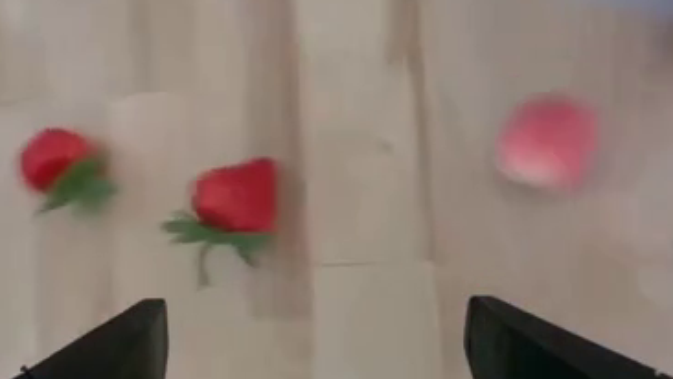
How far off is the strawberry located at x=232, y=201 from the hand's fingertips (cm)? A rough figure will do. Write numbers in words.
twelve centimetres
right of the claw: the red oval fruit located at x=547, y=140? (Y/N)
Y
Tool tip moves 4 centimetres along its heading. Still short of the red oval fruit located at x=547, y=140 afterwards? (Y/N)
Y
